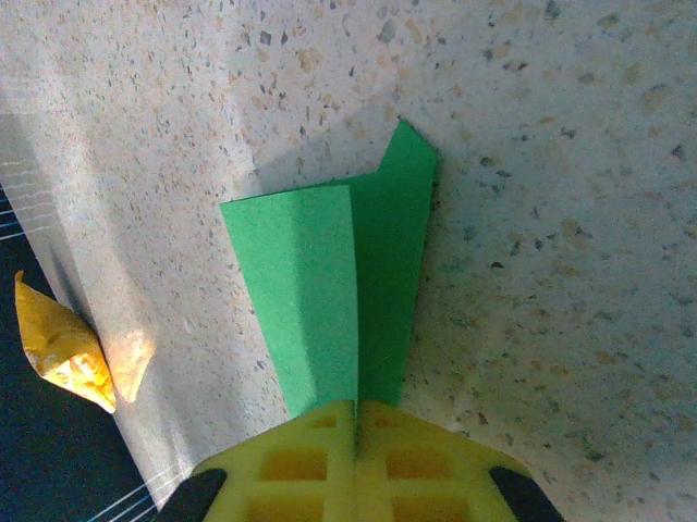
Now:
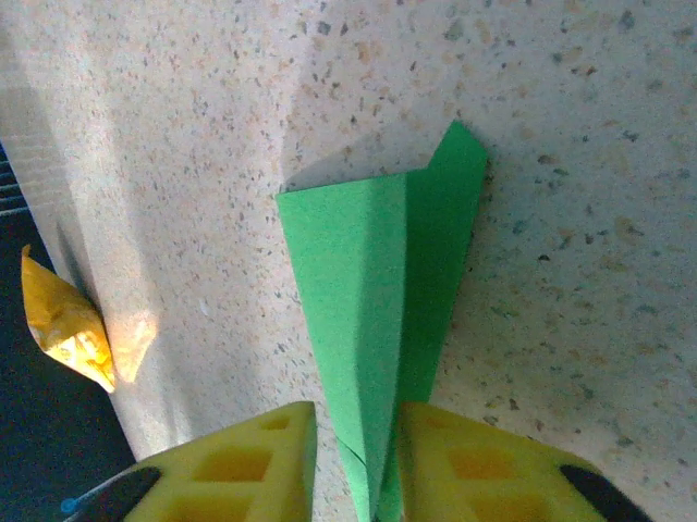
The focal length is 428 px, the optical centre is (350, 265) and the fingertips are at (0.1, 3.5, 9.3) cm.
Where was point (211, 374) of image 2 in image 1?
[201, 393]
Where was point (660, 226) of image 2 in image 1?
[607, 227]
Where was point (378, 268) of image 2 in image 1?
[329, 279]
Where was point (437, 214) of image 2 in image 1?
[387, 222]
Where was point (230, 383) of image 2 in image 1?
[218, 401]
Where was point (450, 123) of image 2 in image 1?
[392, 128]
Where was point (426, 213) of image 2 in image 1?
[376, 221]
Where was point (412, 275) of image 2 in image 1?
[366, 286]
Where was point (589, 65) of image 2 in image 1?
[520, 60]
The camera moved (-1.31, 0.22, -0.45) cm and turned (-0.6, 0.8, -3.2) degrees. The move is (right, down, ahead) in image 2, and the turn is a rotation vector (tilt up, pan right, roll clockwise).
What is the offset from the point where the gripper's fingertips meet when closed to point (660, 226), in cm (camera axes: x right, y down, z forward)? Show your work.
Same point in image 1: (607, 227)
Lens distortion: small
Without the rotation = (607, 227) rotated by (0.6, -0.8, 3.2) degrees = (601, 237)
Parallax in x = 601 − 660 = -59 px
Pixels from centre = 601 − 350 = 251 px
Depth = (focal length × move right − pixels from centre × move ahead) ÷ parallax = (428 × (-1.31) − 251 × (-0.45)) ÷ (-59) = (-560.68 − (-112.95)) ÷ (-59) = -447.73 ÷ (-59) = 7.6 cm
Right of the camera = (x − centre x) × depth ÷ focal length = (660 − 350) × 7.6 ÷ 428 = 5.5 cm
Down from the camera = (y − centre y) × depth ÷ focal length = (226 − 265) × 7.6 ÷ 428 = -0.7 cm
From the fingertips = (right, down, depth) − fingertips = (5.5, -0.7, 7.6) − (0.1, 3.5, 9.3) = (5.4, -4.2, -1.7) cm
Would the fingertips close on that exact spot? no
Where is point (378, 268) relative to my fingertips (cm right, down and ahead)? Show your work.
Same point in image 1: (329, 279)
Lens distortion: small
Without the rotation = (329, 279) rotated by (0.6, -0.8, 3.2) degrees = (322, 273)
Parallax in x = 322 − 378 = -56 px
Pixels from centre = 322 − 350 = -28 px
Depth = (focal length × move right − pixels from centre × move ahead) ÷ parallax = (428 × (-1.31) − (-28) × (-0.45)) ÷ (-56) = (-560.68 − 12.6) ÷ (-56) = -573.28 ÷ (-56) = 10.2 cm
Right of the camera = (x − centre x) × depth ÷ focal length = (378 − 350) × 10.2 ÷ 428 = 0.7 cm
Down from the camera = (y − centre y) × depth ÷ focal length = (268 − 265) × 10.2 ÷ 428 = 0.1 cm
From the fingertips = (right, down, depth) − fingertips = (0.7, 0.1, 10.2) − (0.1, 3.5, 9.3) = (0.6, -3.4, 0.9) cm
Would the fingertips close on that exact spot? no
